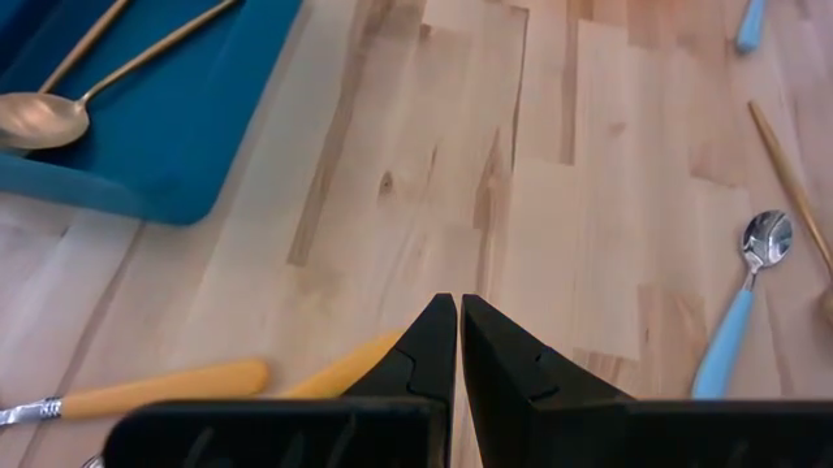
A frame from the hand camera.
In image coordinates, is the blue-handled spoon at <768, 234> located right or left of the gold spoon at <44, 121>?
right
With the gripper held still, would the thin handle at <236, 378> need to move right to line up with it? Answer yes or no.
yes
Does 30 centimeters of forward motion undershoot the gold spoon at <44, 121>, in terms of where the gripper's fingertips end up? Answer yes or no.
no
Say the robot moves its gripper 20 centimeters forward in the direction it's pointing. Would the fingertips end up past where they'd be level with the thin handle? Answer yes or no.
yes
